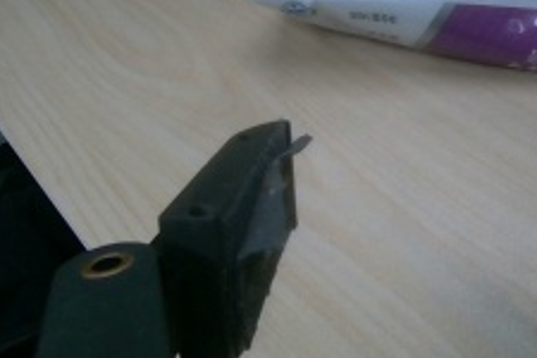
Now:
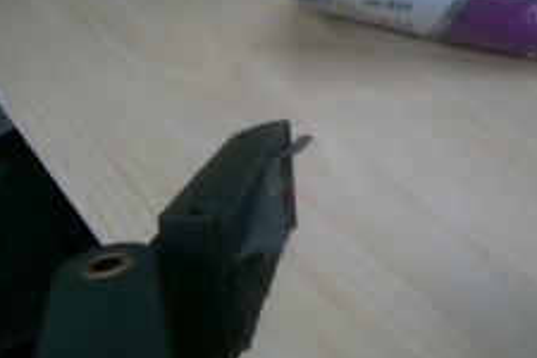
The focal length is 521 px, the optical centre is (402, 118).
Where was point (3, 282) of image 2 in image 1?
out of view
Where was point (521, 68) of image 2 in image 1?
[505, 77]
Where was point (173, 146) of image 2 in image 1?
[163, 159]
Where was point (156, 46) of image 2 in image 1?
[147, 60]
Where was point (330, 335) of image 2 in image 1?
[317, 344]
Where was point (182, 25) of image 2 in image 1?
[173, 38]
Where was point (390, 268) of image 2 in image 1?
[376, 277]
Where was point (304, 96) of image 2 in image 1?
[292, 108]
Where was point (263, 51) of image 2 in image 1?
[253, 64]
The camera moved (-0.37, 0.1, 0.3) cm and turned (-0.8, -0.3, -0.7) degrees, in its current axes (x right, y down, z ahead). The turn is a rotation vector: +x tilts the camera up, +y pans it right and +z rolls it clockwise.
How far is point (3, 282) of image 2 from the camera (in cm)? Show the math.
Match in image 1: out of view, so can't triangulate
Depth by eye ≈ 26.8 cm
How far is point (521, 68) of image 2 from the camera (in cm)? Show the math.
Match in image 1: (505, 77)
Lens distortion: small
With the camera's turn undone = (505, 77) rotated by (0.8, 0.3, 0.7) degrees = (509, 71)
Shift in x = 509 - 521 = -12 px
Pixels from centre = 509 - 402 = 107 px
Depth = (focal length × move right - pixels from centre × move ahead) / shift = (521 × (-0.37) - 107 × 0.3) / (-12) = (-192.77 - 32.1) / (-12) = -224.87 / (-12) = 18.7 cm
